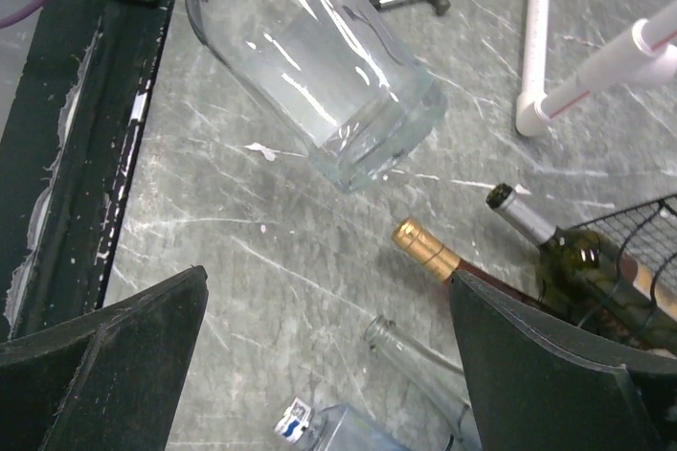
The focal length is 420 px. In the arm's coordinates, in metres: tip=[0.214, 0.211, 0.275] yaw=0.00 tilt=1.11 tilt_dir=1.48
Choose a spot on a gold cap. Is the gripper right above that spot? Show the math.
Gold cap: at (413, 238)
Spot straight below the gripper: (287, 308)
Offset right in the picture ≈ 0.109 m
Offset up in the picture ≈ 0.061 m
Picture right, in the arm's axes = (cos(yaw), sin(yaw)) = (cos(0.00), sin(0.00)) = (1.000, 0.000)
Picture up, in the arm's axes = (-sin(yaw), cos(yaw)) = (0.000, 1.000)
Move = offset right × picture right + offset up × picture up = 0.109 × (1.000, 0.000) + 0.061 × (0.000, 1.000) = (0.109, 0.061) m
New position = tip + move = (0.214, 0.211) + (0.109, 0.061) = (0.323, 0.272) m
Length of the move = √(0.109² + 0.061²) = 0.125 m
Lined up (within 0.02 m)? 0.125 ≥ 0.02, so no
